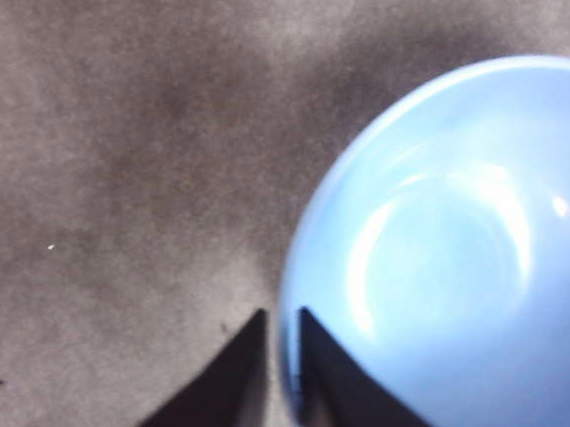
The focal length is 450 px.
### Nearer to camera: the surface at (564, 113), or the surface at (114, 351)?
surface at (564, 113)

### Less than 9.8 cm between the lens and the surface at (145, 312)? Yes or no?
no

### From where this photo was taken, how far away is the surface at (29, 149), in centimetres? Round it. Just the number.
14

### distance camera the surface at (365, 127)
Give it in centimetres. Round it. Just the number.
17

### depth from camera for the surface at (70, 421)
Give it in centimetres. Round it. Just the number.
15

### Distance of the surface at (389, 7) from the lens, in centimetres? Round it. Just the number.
17

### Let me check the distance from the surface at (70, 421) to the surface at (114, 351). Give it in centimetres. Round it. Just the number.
3

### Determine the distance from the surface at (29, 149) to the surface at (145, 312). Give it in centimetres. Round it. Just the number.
6

